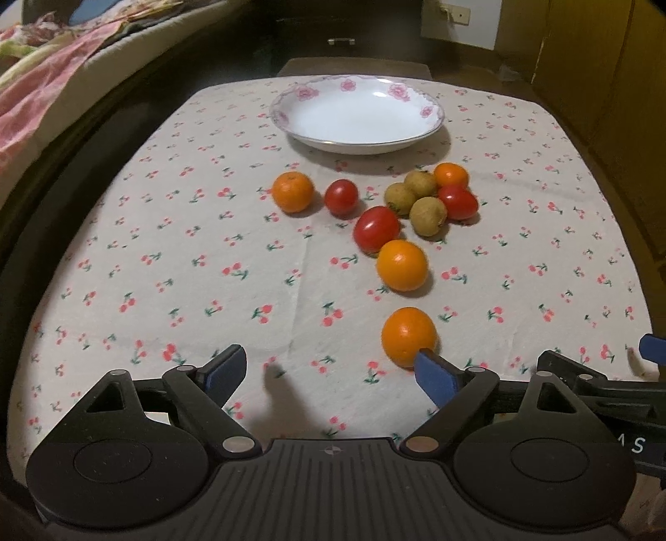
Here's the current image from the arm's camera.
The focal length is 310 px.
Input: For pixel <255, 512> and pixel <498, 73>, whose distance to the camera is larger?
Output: Pixel <498, 73>.
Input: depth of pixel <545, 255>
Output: About 22.4 centimetres.
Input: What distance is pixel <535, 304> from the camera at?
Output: About 20.0 centimetres.
